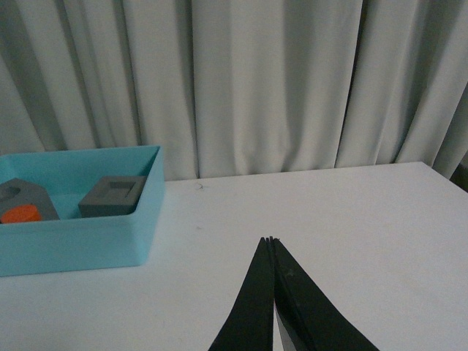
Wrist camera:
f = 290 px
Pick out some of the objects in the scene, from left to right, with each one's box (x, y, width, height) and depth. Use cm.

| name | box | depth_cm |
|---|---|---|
| orange plastic object | [0, 204, 42, 20] | 44.6 |
| gray curtain | [0, 0, 468, 180] | 55.6 |
| dark gray angular block | [0, 178, 59, 43] | 51.1 |
| dark gray angular block | [78, 176, 69, 41] | 48.3 |

